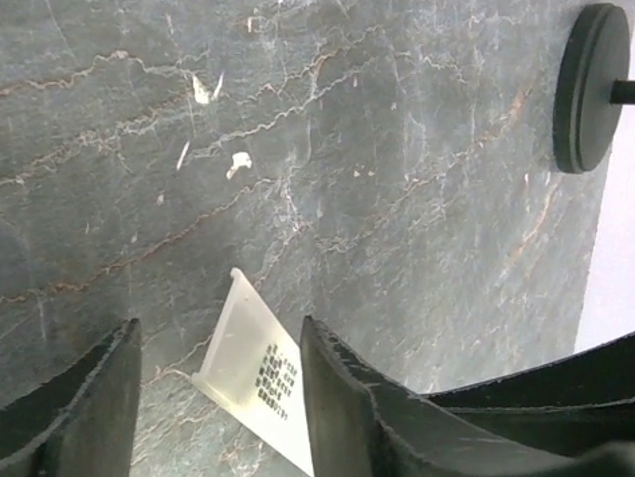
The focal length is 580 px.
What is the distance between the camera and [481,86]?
30.4 cm

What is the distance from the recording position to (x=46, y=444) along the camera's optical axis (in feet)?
0.227

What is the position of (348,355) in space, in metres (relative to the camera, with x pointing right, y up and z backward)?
(0.006, -0.024, -0.121)

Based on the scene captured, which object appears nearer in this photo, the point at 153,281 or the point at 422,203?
the point at 153,281

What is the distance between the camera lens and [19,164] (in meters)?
0.114

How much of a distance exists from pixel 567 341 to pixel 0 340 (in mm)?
565

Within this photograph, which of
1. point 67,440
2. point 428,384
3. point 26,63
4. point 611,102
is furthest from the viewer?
point 611,102

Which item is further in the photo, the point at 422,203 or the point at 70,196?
the point at 422,203

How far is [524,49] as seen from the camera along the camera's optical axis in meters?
0.343

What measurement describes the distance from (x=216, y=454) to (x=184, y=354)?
0.043m

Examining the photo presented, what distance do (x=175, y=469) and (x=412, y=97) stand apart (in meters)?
0.171

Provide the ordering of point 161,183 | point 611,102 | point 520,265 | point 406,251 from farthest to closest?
point 611,102 → point 520,265 → point 406,251 → point 161,183

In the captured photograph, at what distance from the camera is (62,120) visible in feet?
0.395

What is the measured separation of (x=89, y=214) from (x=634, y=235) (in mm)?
622

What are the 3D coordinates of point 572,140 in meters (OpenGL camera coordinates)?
(0.167, 0.065, -0.417)

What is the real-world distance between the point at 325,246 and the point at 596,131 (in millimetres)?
307

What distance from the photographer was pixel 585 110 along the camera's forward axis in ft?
1.346

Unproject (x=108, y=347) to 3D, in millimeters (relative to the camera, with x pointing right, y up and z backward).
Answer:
(-44, -23, -116)

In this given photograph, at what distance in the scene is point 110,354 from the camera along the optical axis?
11.1cm

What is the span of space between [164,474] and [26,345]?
0.067 m

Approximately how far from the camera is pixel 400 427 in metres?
0.083

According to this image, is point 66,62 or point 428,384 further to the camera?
point 428,384

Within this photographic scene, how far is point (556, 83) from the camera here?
0.404 metres
